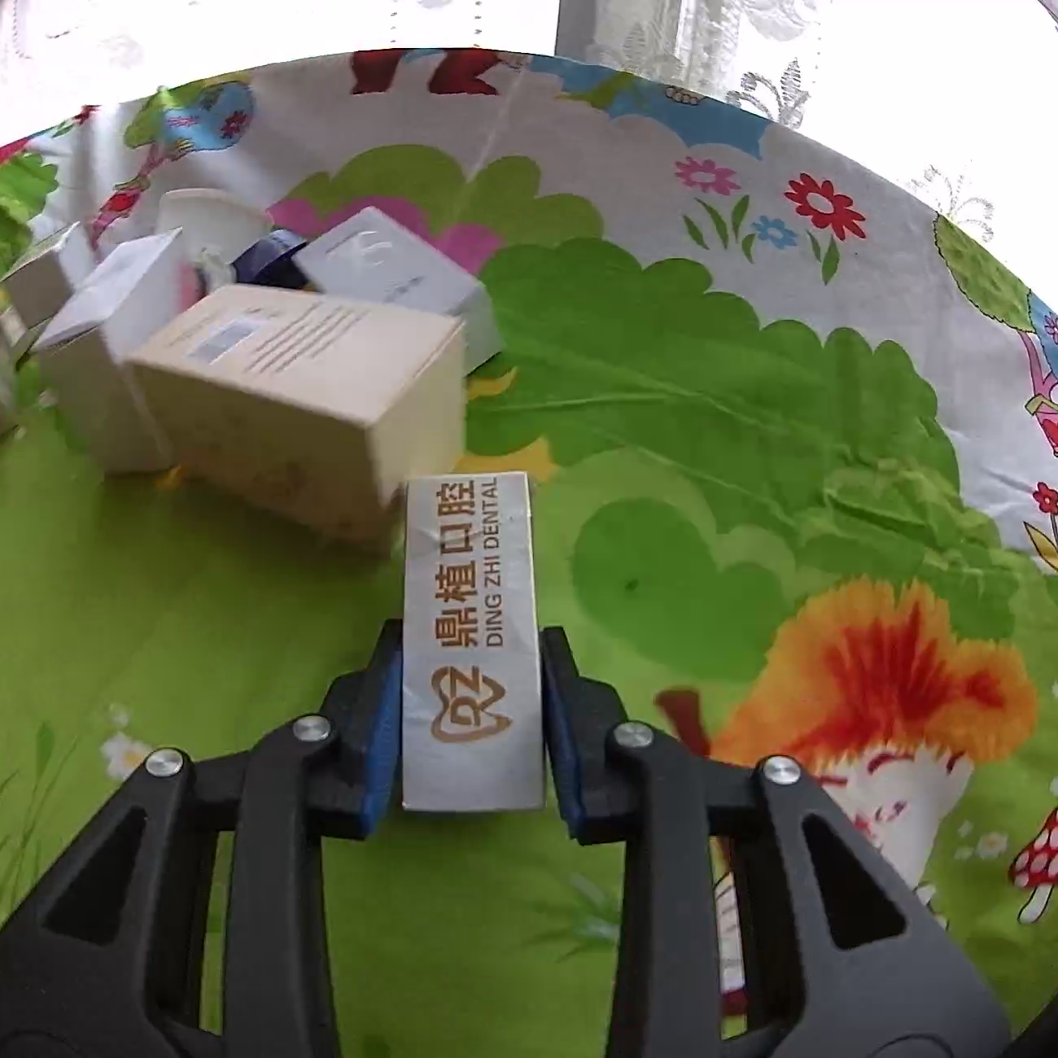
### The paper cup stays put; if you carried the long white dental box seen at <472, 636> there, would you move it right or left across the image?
left

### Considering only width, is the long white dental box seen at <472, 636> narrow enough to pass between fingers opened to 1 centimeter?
no

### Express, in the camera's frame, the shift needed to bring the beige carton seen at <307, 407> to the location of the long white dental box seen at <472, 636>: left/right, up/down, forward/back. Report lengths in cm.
right 3.8 centimeters / down 5.2 centimeters / forward 0.0 centimeters

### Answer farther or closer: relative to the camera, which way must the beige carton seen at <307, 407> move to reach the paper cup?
farther

